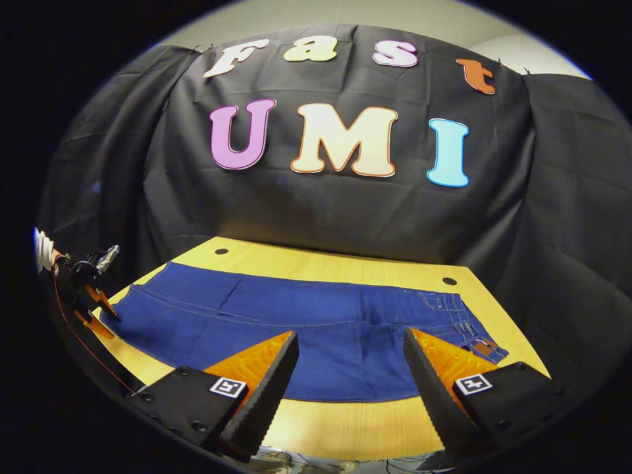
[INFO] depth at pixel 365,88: 52.6 centimeters
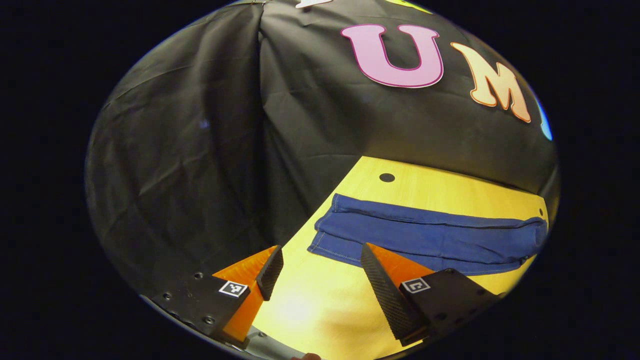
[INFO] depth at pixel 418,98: 36.2 centimeters
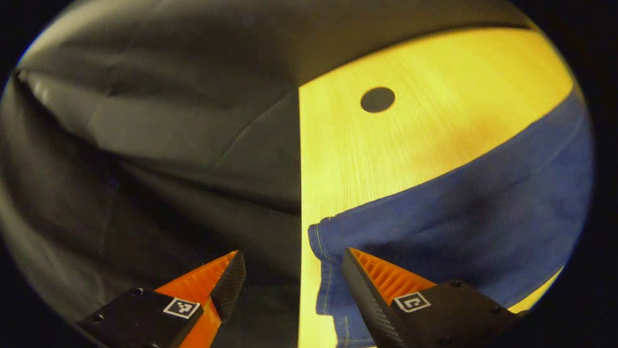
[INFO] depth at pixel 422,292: 6.9 centimeters
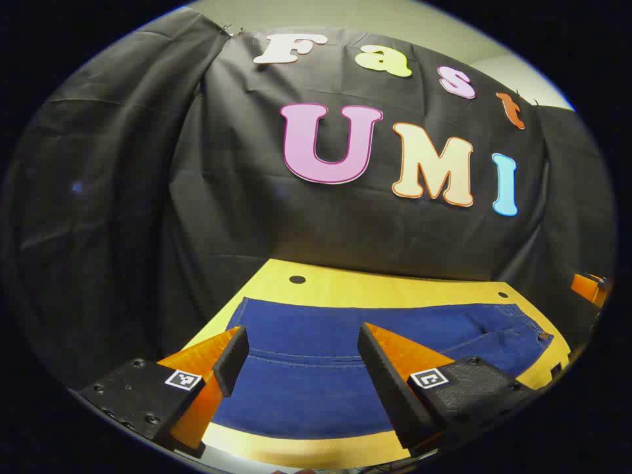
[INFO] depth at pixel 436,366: 6.6 centimeters
